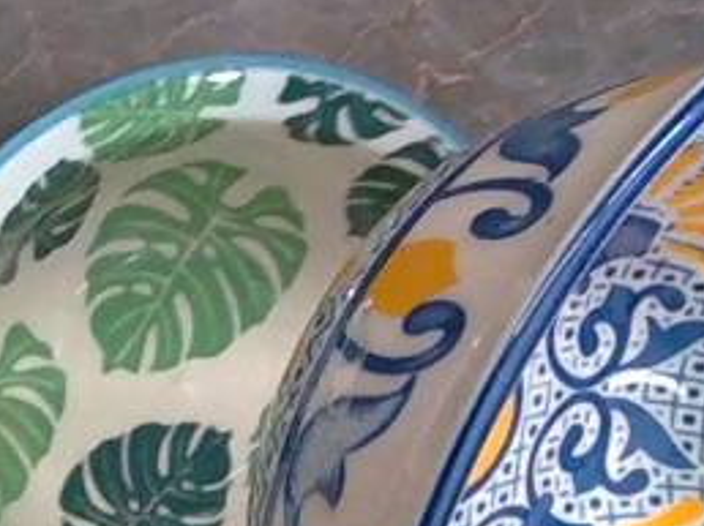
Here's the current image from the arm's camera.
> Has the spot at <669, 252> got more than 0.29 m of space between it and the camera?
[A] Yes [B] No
[B]
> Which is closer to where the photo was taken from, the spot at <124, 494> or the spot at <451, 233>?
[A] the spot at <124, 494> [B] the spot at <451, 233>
[B]
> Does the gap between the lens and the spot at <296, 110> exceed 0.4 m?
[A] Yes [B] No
[B]
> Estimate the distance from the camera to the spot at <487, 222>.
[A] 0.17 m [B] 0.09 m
[B]
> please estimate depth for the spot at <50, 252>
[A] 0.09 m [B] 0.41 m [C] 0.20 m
[C]
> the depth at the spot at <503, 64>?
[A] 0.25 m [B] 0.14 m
[A]
